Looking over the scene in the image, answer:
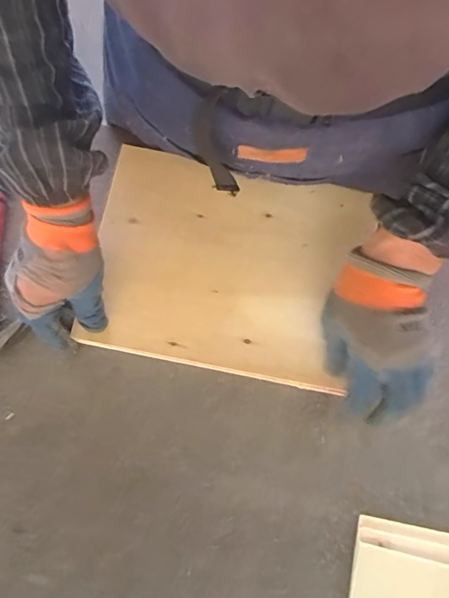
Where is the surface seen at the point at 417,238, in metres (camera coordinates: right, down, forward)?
(0.152, -0.047, 0.351)

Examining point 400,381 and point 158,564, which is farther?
point 158,564

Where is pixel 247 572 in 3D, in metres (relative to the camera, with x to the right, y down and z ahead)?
(0.023, 0.268, 0.439)

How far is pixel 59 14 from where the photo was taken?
334 millimetres

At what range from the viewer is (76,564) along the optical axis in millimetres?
436

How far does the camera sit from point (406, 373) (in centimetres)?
38.4

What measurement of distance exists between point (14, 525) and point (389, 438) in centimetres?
38.6

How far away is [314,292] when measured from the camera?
477 millimetres

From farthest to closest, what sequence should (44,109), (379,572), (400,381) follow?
(379,572)
(400,381)
(44,109)

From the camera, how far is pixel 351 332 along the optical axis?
15.29 inches

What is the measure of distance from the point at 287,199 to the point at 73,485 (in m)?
0.38

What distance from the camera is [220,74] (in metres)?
0.30

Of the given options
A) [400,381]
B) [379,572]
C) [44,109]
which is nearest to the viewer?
[44,109]

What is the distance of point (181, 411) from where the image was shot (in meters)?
0.47

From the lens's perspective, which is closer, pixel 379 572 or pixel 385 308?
pixel 385 308

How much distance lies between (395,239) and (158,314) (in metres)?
0.24

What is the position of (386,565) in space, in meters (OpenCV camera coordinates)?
(0.157, 0.258, 0.433)

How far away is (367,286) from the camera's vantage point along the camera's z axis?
401 millimetres

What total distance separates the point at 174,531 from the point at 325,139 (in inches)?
15.61

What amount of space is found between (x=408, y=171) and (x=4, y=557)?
1.805 feet

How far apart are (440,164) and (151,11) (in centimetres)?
24.9

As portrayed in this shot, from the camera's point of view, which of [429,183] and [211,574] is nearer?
[429,183]

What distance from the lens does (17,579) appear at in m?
0.43
